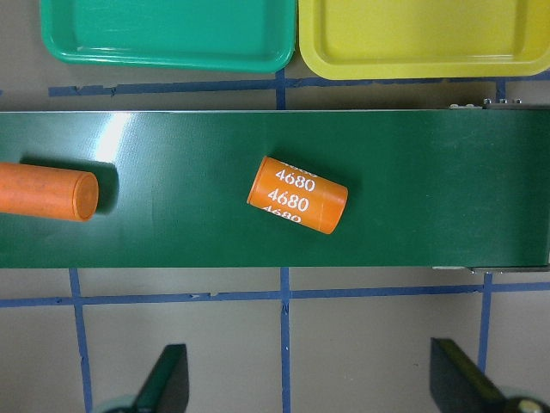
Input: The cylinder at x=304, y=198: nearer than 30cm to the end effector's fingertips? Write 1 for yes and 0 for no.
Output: 1
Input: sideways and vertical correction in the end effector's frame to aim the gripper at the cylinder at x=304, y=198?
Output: 1.2cm right and 4.4cm up
